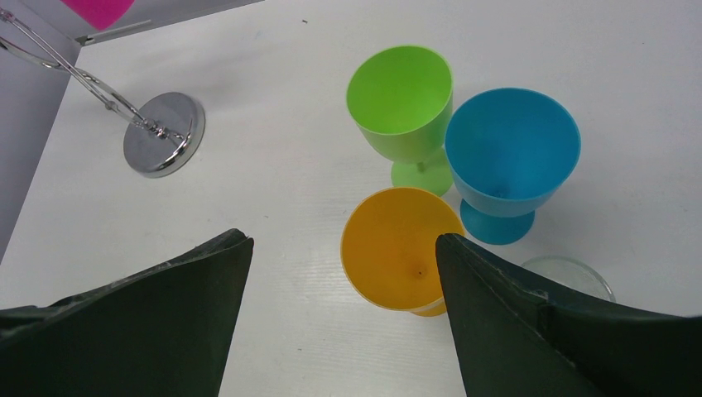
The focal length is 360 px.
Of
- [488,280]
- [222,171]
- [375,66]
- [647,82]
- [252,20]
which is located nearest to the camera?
[488,280]

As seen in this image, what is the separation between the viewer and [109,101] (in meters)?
0.453

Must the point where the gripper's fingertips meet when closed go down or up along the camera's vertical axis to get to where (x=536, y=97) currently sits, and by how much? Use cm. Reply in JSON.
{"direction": "up", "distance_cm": 8.6}

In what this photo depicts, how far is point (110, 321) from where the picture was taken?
0.202 feet

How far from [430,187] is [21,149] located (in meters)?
0.782

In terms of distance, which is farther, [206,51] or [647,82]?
[206,51]

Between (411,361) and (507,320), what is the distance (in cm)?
30.6

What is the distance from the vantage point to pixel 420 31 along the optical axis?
494 mm

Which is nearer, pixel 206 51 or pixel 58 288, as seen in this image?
pixel 58 288

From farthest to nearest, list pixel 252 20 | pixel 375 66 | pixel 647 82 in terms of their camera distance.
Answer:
pixel 252 20 > pixel 647 82 > pixel 375 66

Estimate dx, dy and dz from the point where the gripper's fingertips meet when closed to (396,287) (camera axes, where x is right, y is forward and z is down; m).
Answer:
(0.043, 0.154, 0.059)

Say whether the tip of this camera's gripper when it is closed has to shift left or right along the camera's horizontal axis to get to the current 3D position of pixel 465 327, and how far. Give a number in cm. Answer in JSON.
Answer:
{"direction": "right", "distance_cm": 4.1}

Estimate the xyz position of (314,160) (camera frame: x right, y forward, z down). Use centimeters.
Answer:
(-4.4, 47.5, -4.9)

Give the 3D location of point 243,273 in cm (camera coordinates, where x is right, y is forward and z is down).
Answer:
(-4.2, 14.2, 3.1)

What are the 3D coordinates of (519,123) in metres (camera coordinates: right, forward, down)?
(0.131, 0.273, -0.056)

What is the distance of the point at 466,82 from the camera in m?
0.445

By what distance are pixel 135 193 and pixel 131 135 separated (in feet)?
0.332

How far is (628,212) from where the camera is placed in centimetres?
34.3

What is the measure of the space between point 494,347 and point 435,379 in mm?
292

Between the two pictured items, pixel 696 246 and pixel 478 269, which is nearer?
pixel 478 269

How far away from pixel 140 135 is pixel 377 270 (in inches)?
19.06

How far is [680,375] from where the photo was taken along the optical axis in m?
0.046

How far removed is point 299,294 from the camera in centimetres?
41.9

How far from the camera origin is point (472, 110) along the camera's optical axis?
26.2 cm

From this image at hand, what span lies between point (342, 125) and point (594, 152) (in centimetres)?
29.3

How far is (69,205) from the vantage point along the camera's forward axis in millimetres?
597

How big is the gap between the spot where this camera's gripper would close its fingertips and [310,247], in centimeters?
29.2
